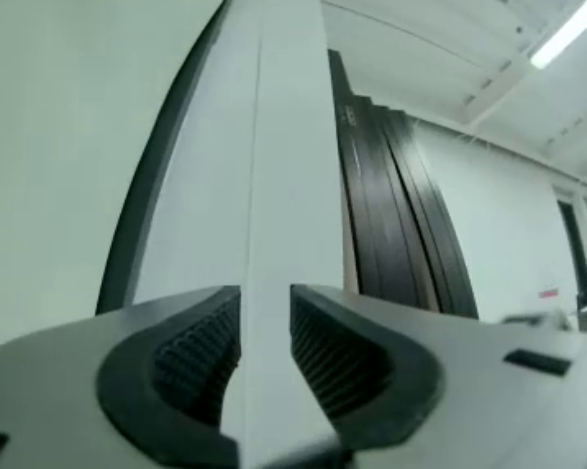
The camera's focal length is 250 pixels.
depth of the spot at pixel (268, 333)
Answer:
~28.4 centimetres
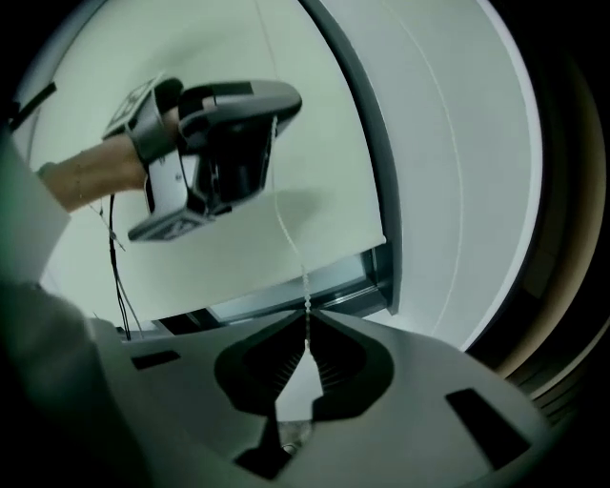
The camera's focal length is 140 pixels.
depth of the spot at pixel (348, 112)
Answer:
~23.6 centimetres
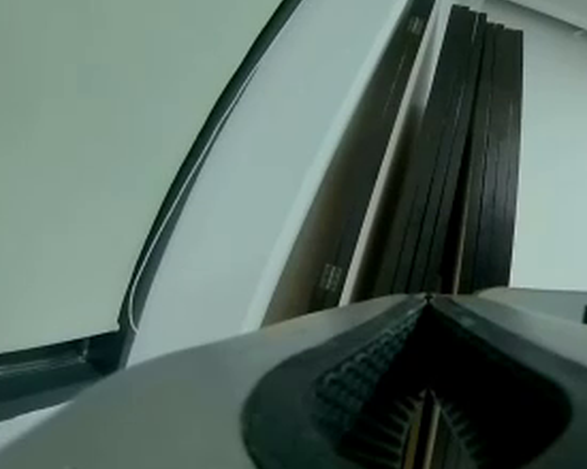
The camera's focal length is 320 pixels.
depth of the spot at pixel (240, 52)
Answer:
~71.9 centimetres
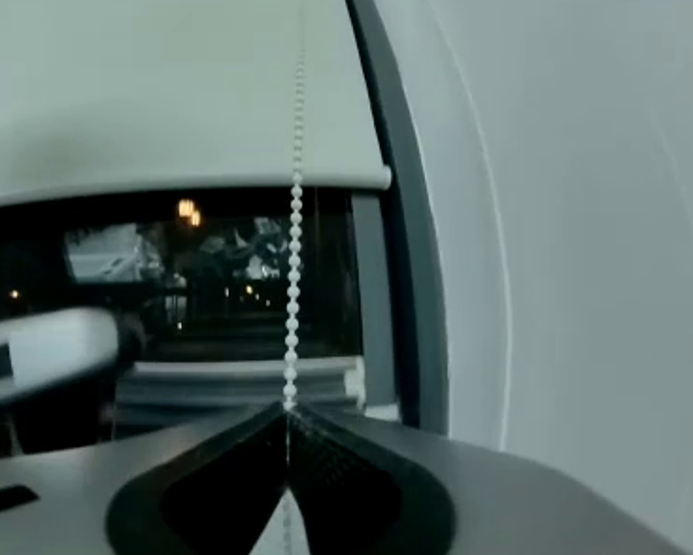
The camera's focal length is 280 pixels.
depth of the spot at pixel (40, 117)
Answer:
~18.4 centimetres
